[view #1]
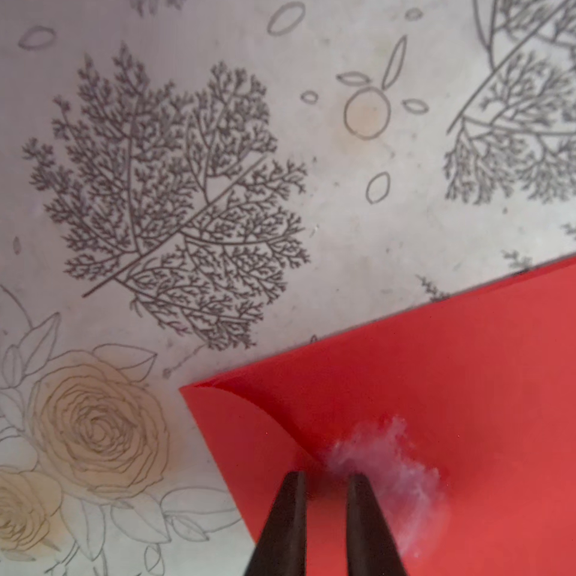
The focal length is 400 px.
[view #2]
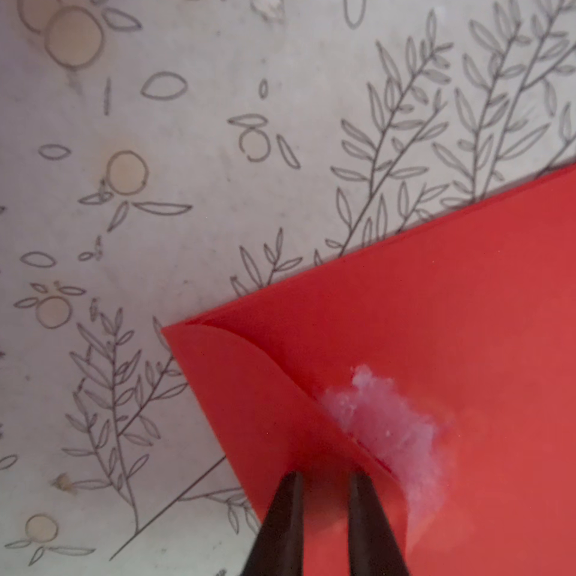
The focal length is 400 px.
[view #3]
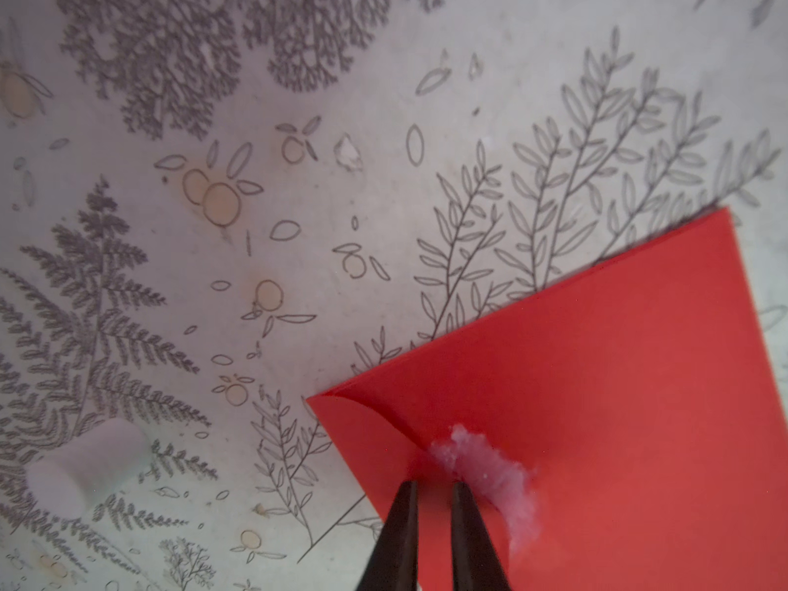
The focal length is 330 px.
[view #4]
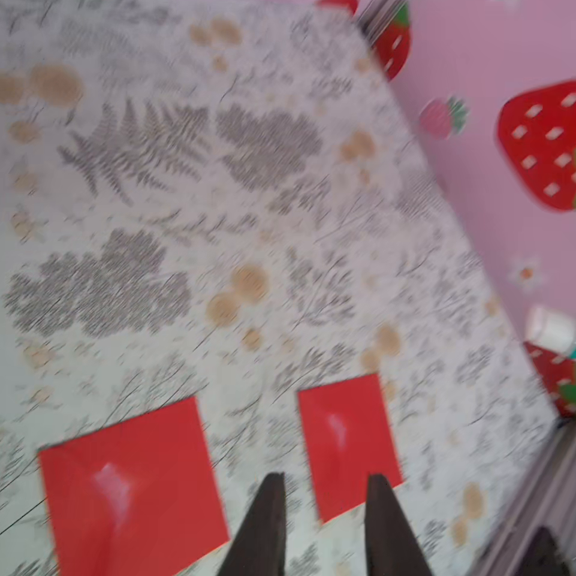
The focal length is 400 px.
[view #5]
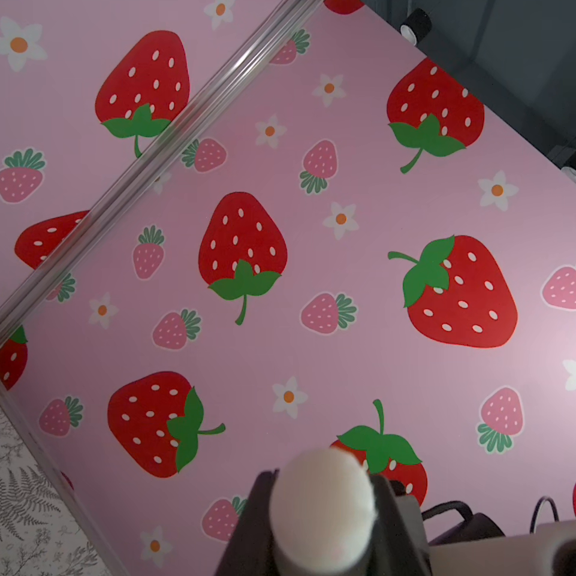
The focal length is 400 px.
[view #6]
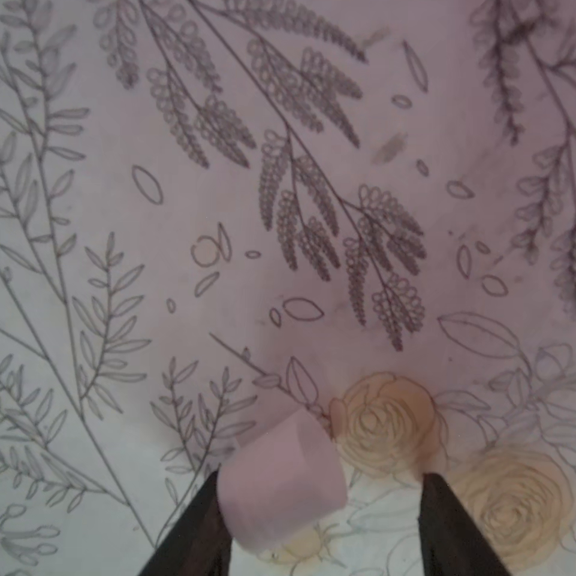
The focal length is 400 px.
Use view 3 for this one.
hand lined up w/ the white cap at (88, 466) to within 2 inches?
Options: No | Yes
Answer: No
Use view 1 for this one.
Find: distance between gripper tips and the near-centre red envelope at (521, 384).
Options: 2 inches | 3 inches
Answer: 2 inches
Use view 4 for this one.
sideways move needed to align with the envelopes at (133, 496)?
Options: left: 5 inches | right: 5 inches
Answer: left: 5 inches
